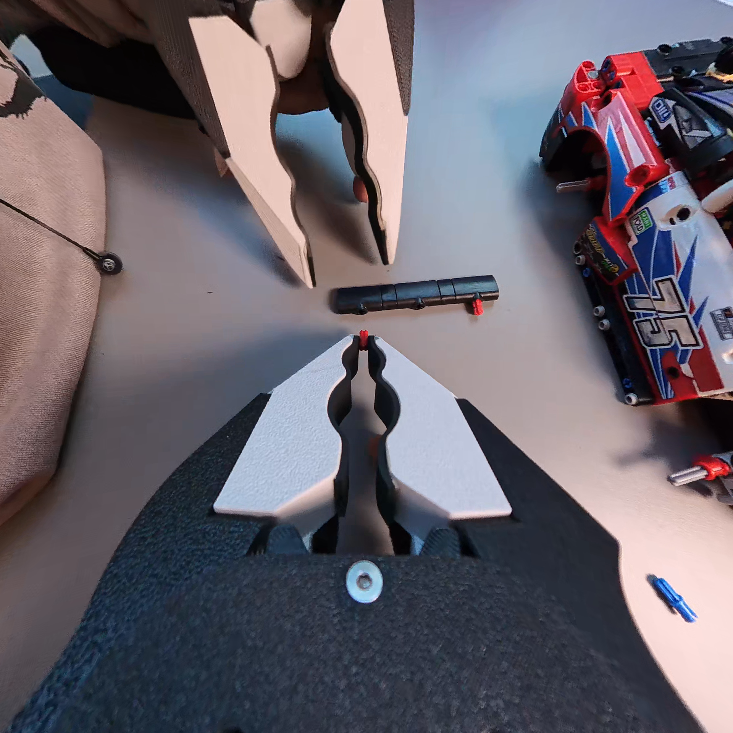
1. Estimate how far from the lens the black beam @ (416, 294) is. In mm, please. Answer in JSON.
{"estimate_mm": 168}
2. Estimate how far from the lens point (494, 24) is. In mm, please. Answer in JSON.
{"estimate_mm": 240}
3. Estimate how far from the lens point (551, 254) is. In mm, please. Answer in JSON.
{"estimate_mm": 181}
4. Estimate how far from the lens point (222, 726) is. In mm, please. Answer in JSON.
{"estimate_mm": 37}
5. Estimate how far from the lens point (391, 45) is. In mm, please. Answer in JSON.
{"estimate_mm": 125}
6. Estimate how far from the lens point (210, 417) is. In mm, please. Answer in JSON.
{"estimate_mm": 160}
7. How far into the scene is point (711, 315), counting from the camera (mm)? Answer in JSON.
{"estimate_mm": 124}
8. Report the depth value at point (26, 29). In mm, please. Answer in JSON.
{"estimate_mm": 219}
